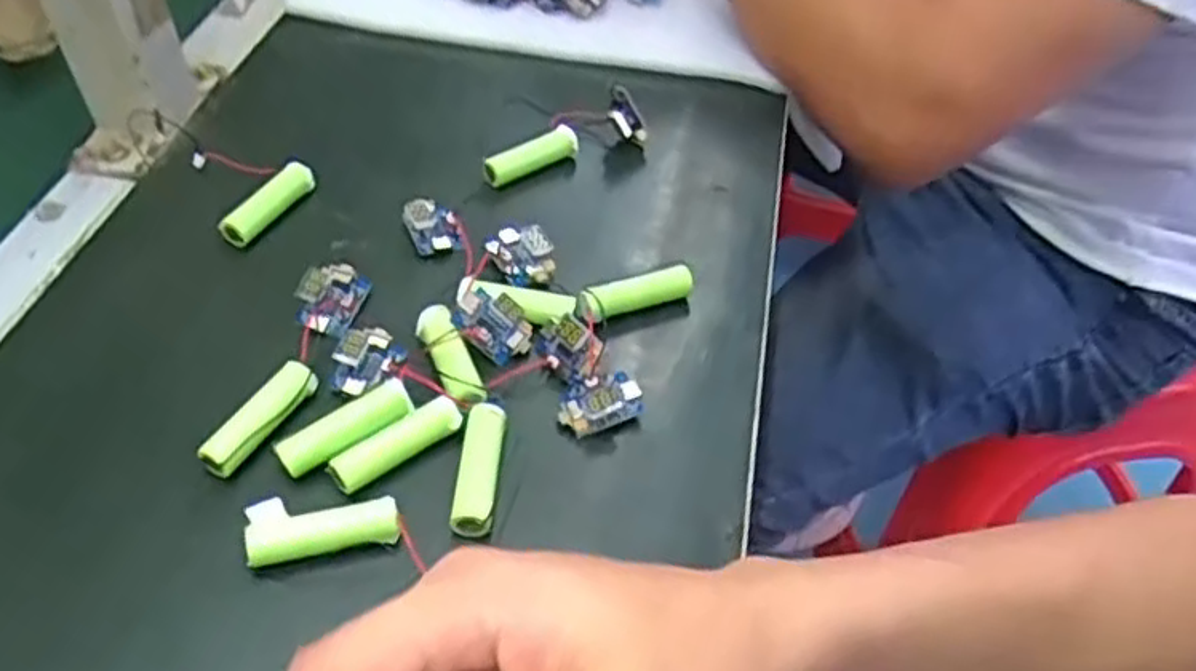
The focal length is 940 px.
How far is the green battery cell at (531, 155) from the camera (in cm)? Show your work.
Endpoints: (485, 178), (577, 136)
Actual span ≈ 5.0 cm
Apparent span = sqrt((577 - 485)^2 + (178 - 136)^2) = 101 px
Depth = focal length * actual span / apparent span = 940 * 5.0 / 101 = 46.5 cm
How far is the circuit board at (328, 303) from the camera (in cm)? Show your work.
Endpoints: (347, 263), (312, 330)
Actual span ≈ 3.2 cm
Apparent span = sqrt((347 - 312)^2 + (330 - 263)^2) = 76 px
Depth = focal length * actual span / apparent span = 940 * 3.2 / 76 = 39.6 cm
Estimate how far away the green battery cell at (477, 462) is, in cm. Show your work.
Endpoints: (487, 401), (469, 539)
Actual span ≈ 5.0 cm
Apparent span = sqrt((487 - 469)^2 + (539 - 401)^2) = 139 px
Depth = focal length * actual span / apparent span = 940 * 5.0 / 139 = 33.8 cm
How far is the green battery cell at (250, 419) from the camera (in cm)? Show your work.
Endpoints: (207, 469), (308, 367)
Actual span ≈ 5.4 cm
Apparent span = sqrt((308 - 207)^2 + (469 - 367)^2) = 144 px
Depth = focal length * actual span / apparent span = 940 * 5.4 / 144 = 35.2 cm
